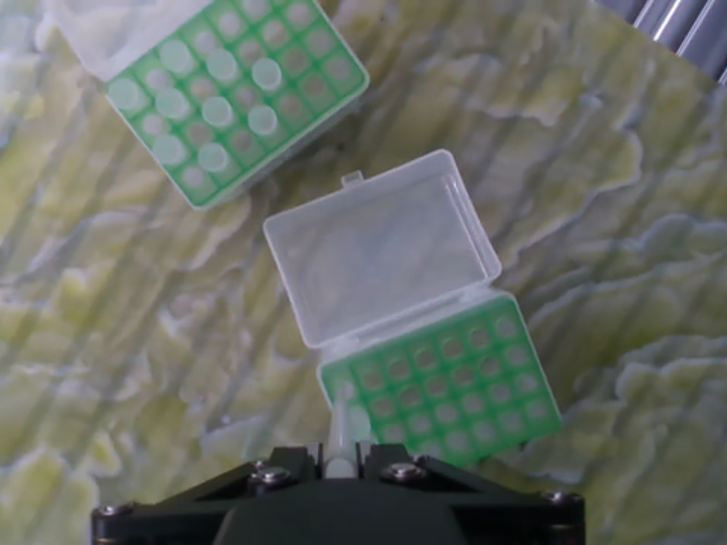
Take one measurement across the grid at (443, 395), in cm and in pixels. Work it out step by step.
Physical size ≈ 10.3 cm
Opposite edges: (371, 424), (536, 360)
Size in pixels = sqrt((536 - 371)^2 + (424 - 360)^2) = 177 px
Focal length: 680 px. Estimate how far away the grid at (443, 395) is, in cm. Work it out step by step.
Depth = focal length * physical size / size in pixels = 680 * 10.3 / 177 = 39.6 cm
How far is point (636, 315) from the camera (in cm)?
53.2
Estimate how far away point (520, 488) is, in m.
0.545
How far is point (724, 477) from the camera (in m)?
0.548
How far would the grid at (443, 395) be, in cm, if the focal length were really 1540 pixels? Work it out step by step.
Depth = focal length * physical size / size in pixels = 1540 * 10.3 / 177 = 89.6 cm
